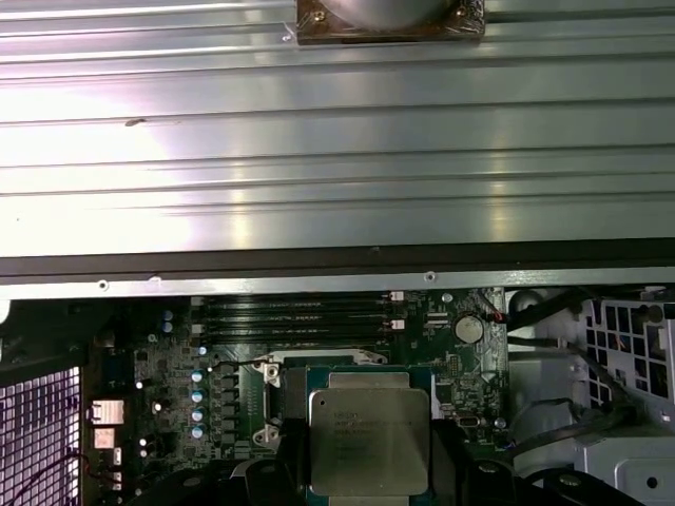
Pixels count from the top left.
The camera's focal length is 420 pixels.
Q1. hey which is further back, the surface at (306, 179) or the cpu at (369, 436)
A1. the surface at (306, 179)

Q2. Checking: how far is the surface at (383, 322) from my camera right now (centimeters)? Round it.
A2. 32 centimeters

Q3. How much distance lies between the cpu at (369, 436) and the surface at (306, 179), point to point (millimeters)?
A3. 254 millimeters

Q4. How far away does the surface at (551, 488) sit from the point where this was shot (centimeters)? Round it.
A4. 10 centimeters

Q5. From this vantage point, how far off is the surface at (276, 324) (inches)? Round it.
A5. 13 inches

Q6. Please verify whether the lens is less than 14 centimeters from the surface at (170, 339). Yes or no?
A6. no

